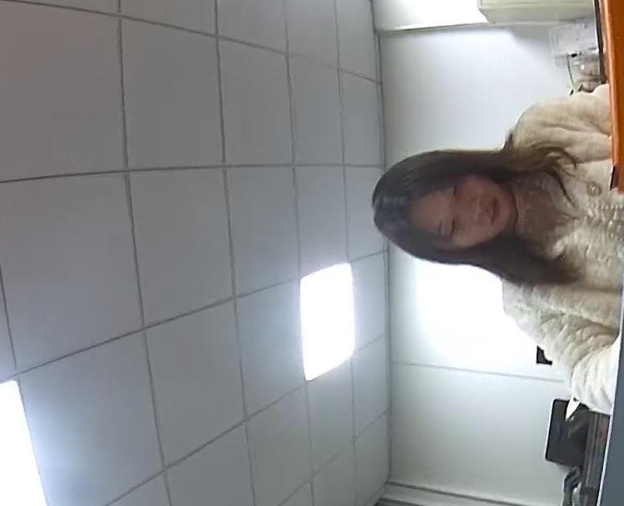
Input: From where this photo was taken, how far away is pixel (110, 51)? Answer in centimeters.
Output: 221 cm
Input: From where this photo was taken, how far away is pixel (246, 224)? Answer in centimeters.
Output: 296 cm
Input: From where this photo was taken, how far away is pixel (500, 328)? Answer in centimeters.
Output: 411 cm
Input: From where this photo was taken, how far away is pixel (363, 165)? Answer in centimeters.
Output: 405 cm
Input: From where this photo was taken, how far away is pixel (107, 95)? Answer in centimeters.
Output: 220 cm
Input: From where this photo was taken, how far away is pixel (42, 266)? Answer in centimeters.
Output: 197 cm
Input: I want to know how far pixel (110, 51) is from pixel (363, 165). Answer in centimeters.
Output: 215 cm
